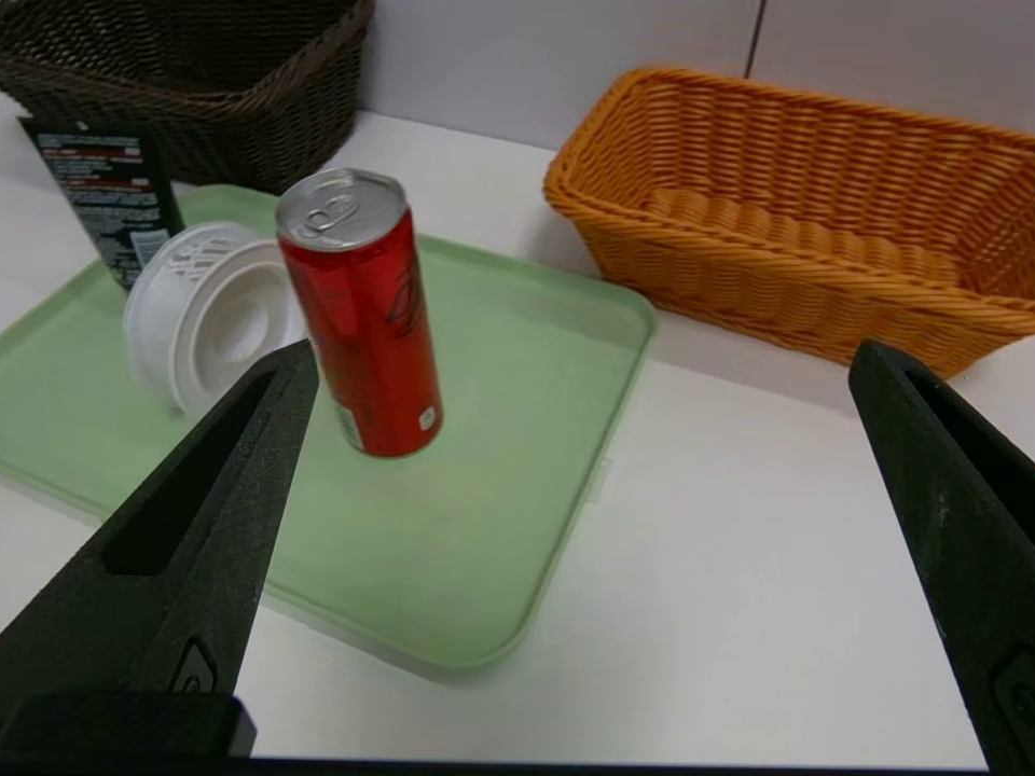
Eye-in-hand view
the red can grip opening ... 0.05 m.
sensor-to-green tray distance ... 0.35 m.
depth at the dark basket at (220, 73) ... 0.66 m.
the red can length estimate ... 0.15 m.
